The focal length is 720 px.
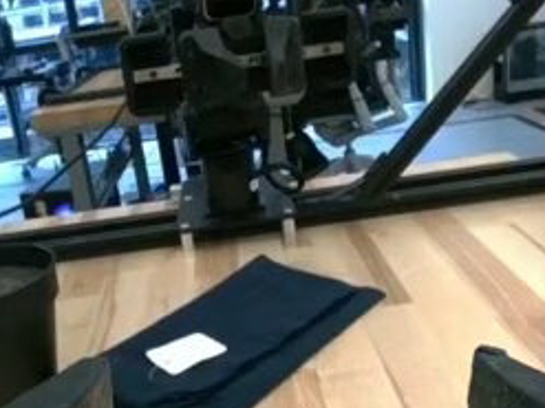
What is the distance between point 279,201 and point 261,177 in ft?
0.14

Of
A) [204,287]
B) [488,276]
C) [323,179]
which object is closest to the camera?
[488,276]

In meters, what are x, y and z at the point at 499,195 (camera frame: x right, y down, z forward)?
(0.242, -0.008, 0.792)

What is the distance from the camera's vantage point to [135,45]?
1.856 ft

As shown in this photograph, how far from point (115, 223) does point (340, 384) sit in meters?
0.42

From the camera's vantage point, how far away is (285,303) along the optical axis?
56.5 centimetres

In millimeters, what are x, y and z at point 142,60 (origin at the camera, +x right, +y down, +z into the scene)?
(-104, -113, 570)

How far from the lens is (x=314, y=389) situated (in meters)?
0.46

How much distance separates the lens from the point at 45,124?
2.11 meters

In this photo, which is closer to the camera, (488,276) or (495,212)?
(488,276)

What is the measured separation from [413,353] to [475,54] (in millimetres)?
384

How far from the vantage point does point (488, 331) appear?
50.6 centimetres

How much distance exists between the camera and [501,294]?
22.02 inches

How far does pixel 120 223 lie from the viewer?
804mm

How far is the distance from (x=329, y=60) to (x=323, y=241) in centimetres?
19.5

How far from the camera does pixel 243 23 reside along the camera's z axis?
0.59 meters

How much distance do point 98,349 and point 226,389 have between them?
13.6 cm

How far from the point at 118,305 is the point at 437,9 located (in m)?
4.75

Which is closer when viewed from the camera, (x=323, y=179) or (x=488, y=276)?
(x=488, y=276)

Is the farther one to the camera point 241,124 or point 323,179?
point 323,179

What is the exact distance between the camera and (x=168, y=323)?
0.55 m

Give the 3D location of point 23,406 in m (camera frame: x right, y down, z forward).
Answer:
(-0.030, 0.025, 0.083)

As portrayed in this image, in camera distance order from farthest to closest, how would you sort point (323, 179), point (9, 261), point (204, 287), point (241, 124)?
point (323, 179) → point (241, 124) → point (204, 287) → point (9, 261)
